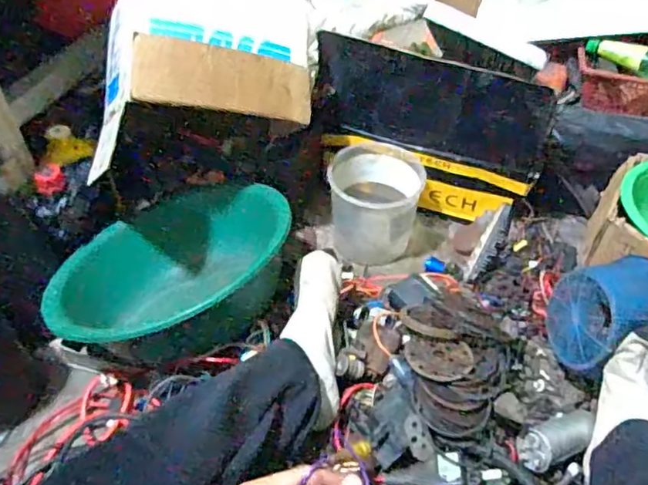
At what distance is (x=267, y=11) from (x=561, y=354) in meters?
0.688

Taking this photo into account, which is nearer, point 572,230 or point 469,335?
point 469,335

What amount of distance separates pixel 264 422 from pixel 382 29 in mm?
763

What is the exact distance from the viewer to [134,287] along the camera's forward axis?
93.7cm

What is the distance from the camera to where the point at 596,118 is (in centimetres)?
99.3

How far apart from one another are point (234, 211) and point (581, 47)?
0.700 m

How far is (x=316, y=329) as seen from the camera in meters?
0.773

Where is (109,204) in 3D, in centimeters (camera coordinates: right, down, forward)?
(-33.8, -6.3, 91.5)

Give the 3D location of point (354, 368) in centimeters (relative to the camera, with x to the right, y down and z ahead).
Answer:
(4.4, 17.0, 77.3)

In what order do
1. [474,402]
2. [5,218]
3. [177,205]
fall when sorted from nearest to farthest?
1. [474,402]
2. [5,218]
3. [177,205]

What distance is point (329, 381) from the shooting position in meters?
0.735

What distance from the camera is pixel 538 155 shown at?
979 mm

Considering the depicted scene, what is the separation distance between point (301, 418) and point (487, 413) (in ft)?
0.768

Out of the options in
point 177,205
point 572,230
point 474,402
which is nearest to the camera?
point 474,402

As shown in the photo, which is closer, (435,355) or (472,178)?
(435,355)

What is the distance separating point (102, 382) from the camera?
825mm

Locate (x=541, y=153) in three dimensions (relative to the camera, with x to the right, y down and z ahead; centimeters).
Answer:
(40.2, -16.5, 98.3)

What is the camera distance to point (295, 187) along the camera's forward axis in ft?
3.372

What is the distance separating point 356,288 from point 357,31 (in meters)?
0.495

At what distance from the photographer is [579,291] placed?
31.03 inches

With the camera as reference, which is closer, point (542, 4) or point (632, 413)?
point (632, 413)

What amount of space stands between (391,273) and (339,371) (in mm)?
289

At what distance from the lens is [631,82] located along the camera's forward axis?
962 mm
